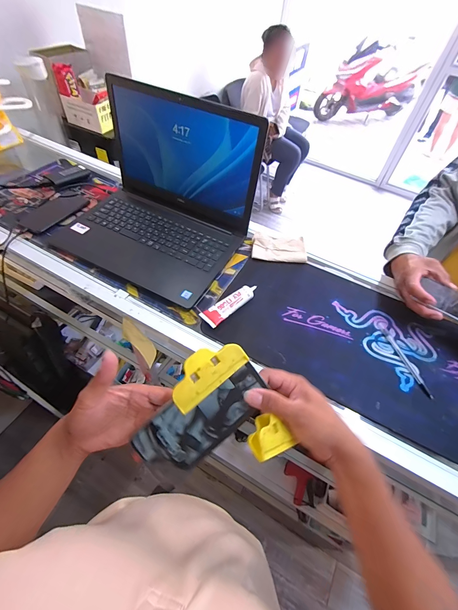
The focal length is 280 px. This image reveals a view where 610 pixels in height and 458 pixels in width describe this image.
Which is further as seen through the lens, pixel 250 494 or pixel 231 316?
pixel 250 494

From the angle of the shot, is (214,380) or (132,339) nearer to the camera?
(214,380)

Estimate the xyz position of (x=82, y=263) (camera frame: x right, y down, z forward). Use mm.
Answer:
(-317, -91, 611)

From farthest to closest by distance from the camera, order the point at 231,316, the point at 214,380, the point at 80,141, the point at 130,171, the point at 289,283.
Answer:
the point at 80,141 > the point at 130,171 > the point at 289,283 > the point at 231,316 > the point at 214,380

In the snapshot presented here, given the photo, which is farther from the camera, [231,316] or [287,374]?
[231,316]

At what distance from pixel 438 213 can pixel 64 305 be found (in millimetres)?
1317

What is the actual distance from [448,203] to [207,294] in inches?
25.39

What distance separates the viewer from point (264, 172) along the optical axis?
87.38 inches

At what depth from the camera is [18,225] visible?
643 millimetres

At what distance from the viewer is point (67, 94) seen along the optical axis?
0.996 m

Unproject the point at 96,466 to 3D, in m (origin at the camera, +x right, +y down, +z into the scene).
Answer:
(-0.593, 0.724, 1.260)

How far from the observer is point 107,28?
1010 millimetres

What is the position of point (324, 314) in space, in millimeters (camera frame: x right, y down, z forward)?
(199, 20, 584)

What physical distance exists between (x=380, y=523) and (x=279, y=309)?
14.22 inches

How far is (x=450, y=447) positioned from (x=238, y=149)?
645 millimetres

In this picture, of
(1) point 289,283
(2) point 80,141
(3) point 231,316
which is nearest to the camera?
(3) point 231,316

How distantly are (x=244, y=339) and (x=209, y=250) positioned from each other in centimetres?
23.5

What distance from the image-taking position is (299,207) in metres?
2.527

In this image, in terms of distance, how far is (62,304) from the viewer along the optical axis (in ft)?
3.838

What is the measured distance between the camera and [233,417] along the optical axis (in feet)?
1.101

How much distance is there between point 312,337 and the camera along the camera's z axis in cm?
54.7

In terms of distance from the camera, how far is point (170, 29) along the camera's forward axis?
4.876 feet

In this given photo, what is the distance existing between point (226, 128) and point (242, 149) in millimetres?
49
